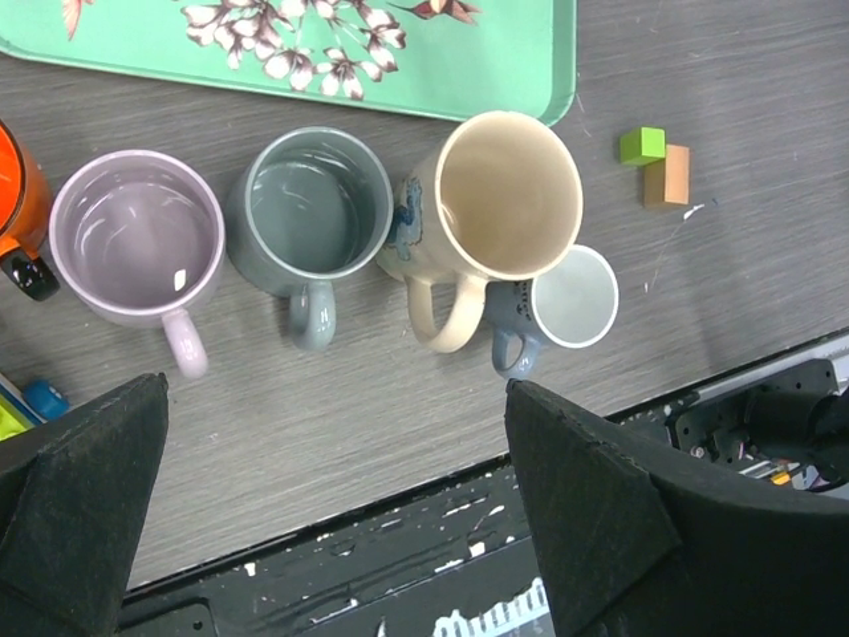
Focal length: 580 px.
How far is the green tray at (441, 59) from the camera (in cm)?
43.6
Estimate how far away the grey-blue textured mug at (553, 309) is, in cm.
39.4
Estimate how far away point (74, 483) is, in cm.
9.8
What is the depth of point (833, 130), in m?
0.574
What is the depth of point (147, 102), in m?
0.392
